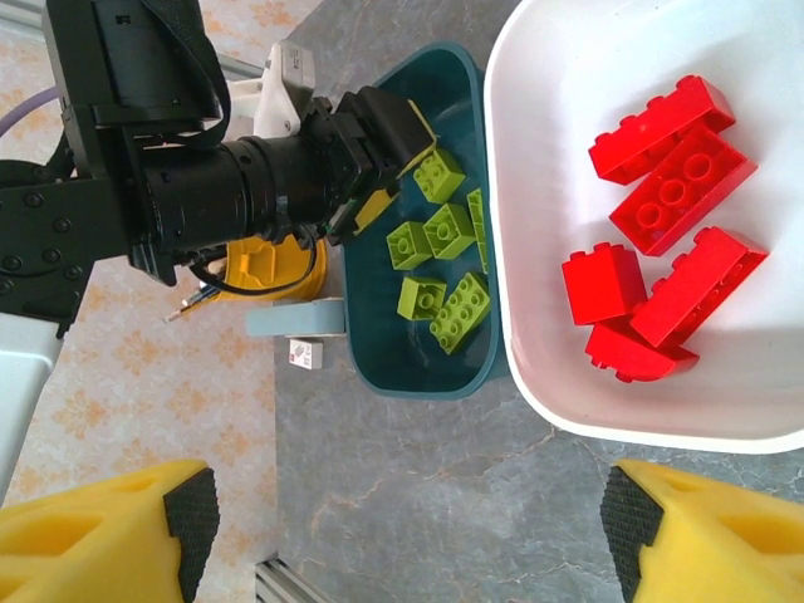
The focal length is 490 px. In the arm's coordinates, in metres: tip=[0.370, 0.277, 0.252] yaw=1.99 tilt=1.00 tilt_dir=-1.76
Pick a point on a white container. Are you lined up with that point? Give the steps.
White container: at (575, 65)
Going straight down, the gripper lands at: (778, 385)
Offset right in the image ≈ -0.098 m
Offset up in the image ≈ 0.195 m
Image right, in the arm's axes = (cos(yaw), sin(yaw)) = (cos(1.99), sin(1.99)) = (-0.407, 0.913)
Image up, in the arm's axes = (-sin(yaw), cos(yaw)) = (-0.913, -0.407)
Move = offset right · image right + offset up · image up = -0.098 · (-0.407, 0.913) + 0.195 · (-0.913, -0.407) = (-0.138, -0.169) m
Goal = tip + move = (0.370, 0.277) + (-0.138, -0.169) = (0.232, 0.108) m
Distance to move = √((-0.138)² + (-0.169)²) = 0.218 m
Lined up (within 0.02 m)? 0.218 ≥ 0.02, so no
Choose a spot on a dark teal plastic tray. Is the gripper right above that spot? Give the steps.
Dark teal plastic tray: at (400, 361)
Going straight down, the gripper lands at: (778, 385)
Offset right in the image ≈ -0.263 m
Offset up in the image ≈ -0.003 m
Image right, in the arm's axes = (cos(yaw), sin(yaw)) = (cos(1.99), sin(1.99)) = (-0.407, 0.913)
Image up, in the arm's axes = (-sin(yaw), cos(yaw)) = (-0.913, -0.407)
Move = offset right · image right + offset up · image up = -0.263 · (-0.407, 0.913) + (-0.003) · (-0.913, -0.407) = (0.110, -0.239) m
Goal = tip + move = (0.370, 0.277) + (0.110, -0.239) = (0.480, 0.038) m
Distance to move = √(0.110² + (-0.239)²) = 0.263 m
Lined up (within 0.02 m)? 0.263 ≥ 0.02, so no
